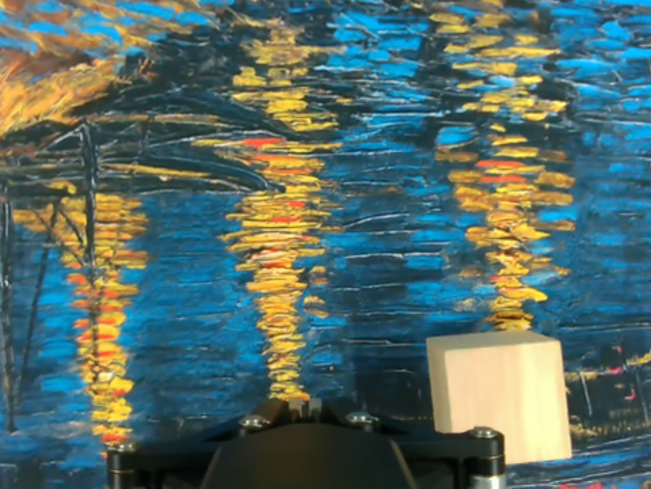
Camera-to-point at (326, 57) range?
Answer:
38.4 cm.
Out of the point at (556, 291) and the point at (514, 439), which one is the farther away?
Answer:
The point at (556, 291).
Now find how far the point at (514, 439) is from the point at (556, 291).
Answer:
10.2 cm.
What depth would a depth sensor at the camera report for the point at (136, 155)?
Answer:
38.2 cm.
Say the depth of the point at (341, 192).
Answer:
38.0 cm.
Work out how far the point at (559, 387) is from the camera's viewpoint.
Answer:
31.7 cm.
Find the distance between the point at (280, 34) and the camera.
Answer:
38.5 cm.
